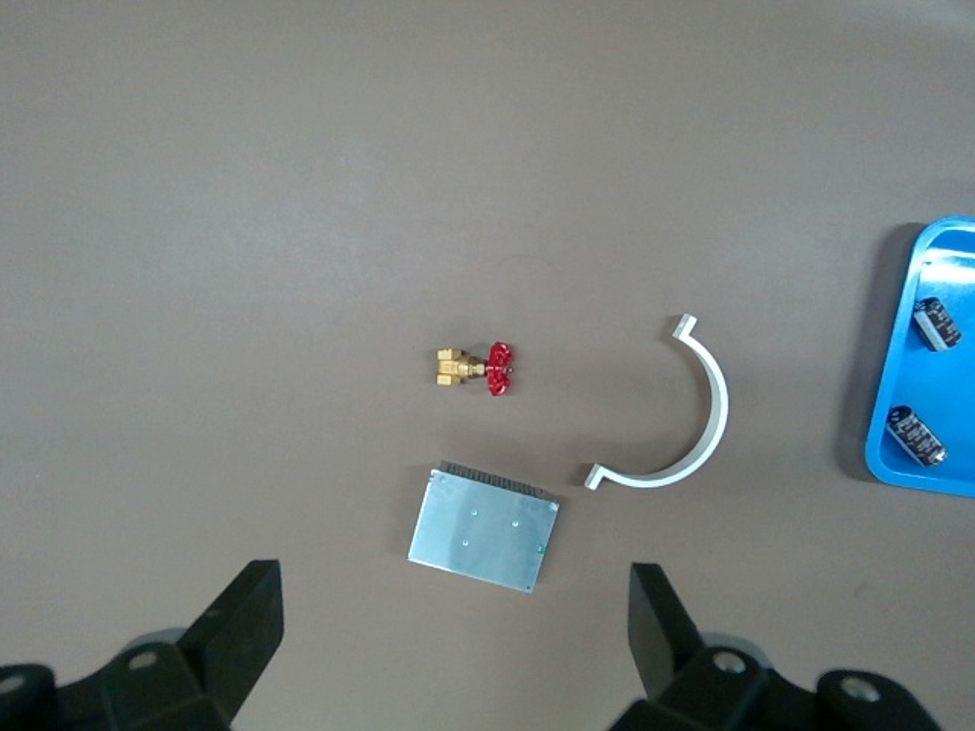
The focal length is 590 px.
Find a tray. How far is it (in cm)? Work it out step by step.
Position in the image: (948, 393)
Endpoints: (920, 233), (920, 489)
Apparent span = 489 - 233 = 256 px
True span ~ 25.0 cm
Distance from the camera = focal length * true span / apparent span = 590 * 25.0 / 256 = 57.6 cm
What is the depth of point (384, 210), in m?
0.58
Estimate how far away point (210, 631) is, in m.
0.12
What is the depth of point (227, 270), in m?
0.59
